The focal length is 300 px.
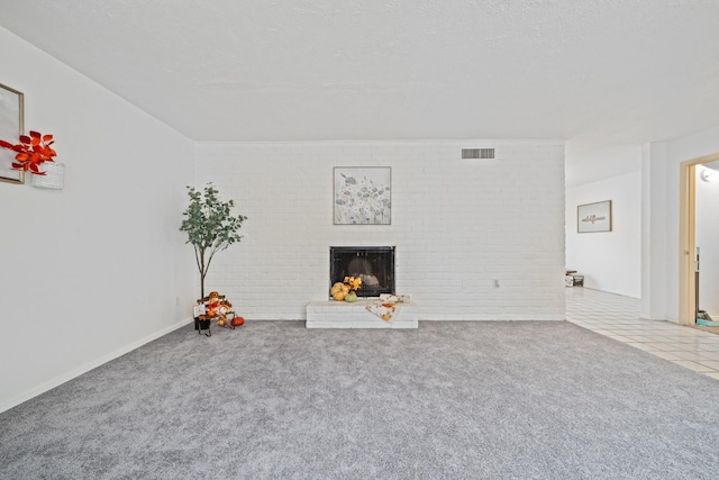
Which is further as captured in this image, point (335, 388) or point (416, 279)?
point (416, 279)

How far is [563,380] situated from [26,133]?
4.47 meters

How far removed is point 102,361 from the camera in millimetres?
2711

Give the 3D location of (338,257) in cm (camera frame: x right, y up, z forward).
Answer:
(-30, -26, 436)

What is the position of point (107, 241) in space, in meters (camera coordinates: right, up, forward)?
(-2.37, -0.01, 2.83)

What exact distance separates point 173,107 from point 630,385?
486 centimetres

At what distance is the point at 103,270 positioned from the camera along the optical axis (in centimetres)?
277

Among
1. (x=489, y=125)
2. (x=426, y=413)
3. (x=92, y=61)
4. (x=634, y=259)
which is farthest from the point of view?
(x=634, y=259)

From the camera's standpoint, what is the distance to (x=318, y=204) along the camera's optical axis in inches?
171

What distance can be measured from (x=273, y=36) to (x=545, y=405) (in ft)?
10.2

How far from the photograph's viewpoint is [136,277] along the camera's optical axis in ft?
10.4

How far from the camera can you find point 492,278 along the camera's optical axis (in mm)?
4277

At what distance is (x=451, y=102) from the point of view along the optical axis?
305cm

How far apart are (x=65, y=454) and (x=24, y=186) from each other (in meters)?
1.83

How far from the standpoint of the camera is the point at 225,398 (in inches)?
83.1

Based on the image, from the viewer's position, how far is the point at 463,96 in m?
2.91

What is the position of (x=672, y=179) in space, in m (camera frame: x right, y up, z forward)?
(4.40, 0.85, 4.23)

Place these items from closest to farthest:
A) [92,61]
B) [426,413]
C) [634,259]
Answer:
1. [426,413]
2. [92,61]
3. [634,259]

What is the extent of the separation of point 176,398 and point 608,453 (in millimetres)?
2647

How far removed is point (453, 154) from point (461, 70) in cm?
194

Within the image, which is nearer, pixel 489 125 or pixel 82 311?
pixel 82 311

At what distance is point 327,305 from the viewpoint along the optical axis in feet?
13.0

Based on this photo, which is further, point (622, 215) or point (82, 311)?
point (622, 215)
